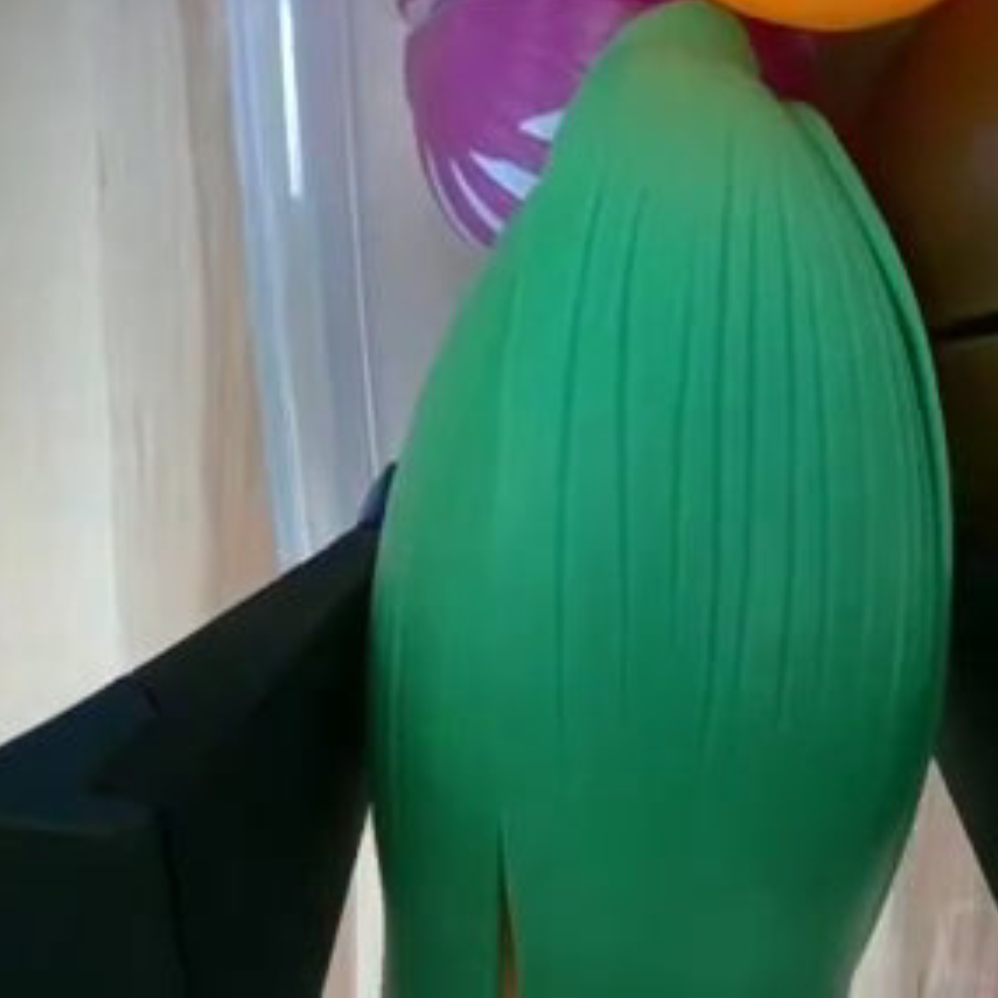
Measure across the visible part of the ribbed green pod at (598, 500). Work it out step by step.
Real size ≈ 4.1 cm
Endpoints: (390, 500), (947, 500)
Apparent size = 947 - 390 = 557 px
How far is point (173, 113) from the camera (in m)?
0.179
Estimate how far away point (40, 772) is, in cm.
6.2
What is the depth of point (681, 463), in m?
0.076
